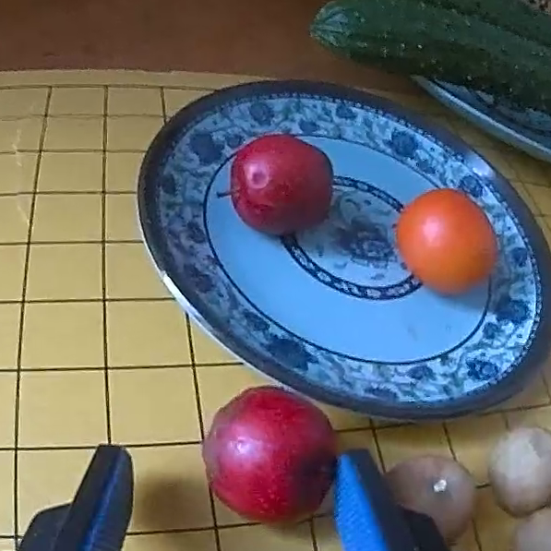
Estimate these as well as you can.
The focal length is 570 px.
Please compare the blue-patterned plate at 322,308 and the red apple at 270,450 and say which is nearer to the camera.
Should be the red apple.
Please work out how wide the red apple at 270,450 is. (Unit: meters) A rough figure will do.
That'd be about 0.03 m.
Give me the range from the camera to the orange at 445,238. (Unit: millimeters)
That's 160 mm.
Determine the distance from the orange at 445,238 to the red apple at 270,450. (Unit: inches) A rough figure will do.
Around 4 in.
